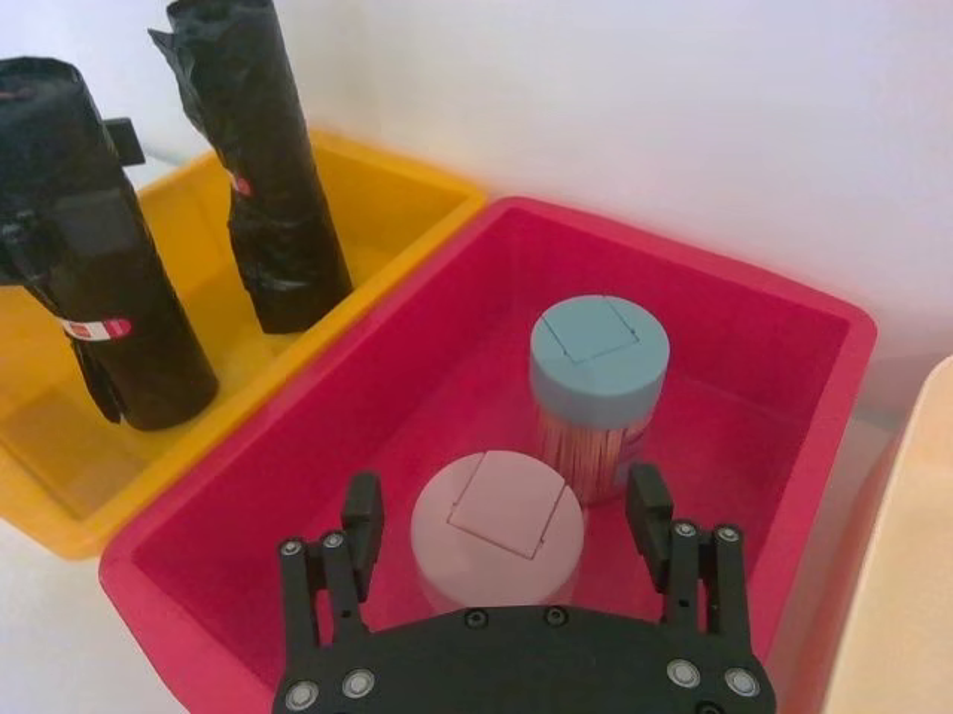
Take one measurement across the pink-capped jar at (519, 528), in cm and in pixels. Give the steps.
Real size ≈ 4.9 cm
Opposite edges: (411, 528), (584, 528)
Apparent size = 584 − 411 = 173 px
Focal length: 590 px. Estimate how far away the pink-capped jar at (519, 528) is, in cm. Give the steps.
Distance from the camera = focal length × real size / apparent size = 590 × 4.9 / 173 = 16.7 cm
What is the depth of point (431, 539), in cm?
16.6
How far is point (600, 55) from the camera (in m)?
0.251
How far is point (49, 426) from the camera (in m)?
0.296
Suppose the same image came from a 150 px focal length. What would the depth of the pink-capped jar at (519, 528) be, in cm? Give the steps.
Distance from the camera = focal length × real size / apparent size = 150 × 4.9 / 173 = 4.2 cm
